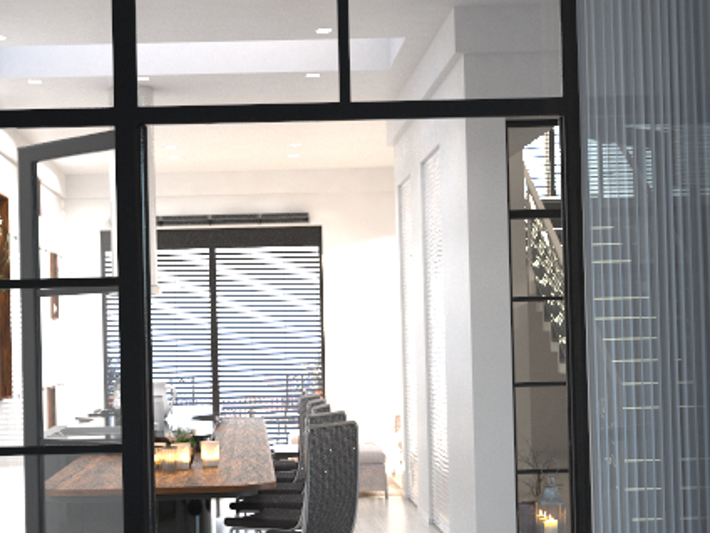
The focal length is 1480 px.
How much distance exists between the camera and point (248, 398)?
17216mm

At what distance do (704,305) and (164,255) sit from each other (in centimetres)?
1324

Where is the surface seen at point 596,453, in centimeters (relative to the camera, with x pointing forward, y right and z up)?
(435, 70, -54)

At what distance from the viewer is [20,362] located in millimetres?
4516

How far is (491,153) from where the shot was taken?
350 inches

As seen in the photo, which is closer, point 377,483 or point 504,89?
point 504,89

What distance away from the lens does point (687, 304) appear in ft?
14.5

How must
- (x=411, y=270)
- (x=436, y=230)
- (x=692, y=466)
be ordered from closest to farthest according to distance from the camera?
(x=692, y=466) → (x=436, y=230) → (x=411, y=270)

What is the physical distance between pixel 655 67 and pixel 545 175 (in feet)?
15.3

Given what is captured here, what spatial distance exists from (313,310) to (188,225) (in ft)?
5.80

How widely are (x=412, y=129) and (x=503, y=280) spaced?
3.05 metres

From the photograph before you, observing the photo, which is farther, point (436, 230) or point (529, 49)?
point (436, 230)

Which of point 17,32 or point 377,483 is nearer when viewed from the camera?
point 17,32

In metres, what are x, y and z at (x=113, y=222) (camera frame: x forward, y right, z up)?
(4.56, -0.75, 0.14)

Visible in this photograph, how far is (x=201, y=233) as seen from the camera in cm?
1722

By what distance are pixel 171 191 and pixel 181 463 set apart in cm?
1012

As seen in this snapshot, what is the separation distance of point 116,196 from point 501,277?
15.1ft

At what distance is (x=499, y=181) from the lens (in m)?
8.88

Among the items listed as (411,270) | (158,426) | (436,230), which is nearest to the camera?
(158,426)

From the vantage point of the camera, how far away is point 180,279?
17.4 metres

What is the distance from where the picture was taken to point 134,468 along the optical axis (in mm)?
4513

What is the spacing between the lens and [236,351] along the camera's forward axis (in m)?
17.4

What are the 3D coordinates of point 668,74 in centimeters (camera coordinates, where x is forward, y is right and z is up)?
(443, 92, 56)
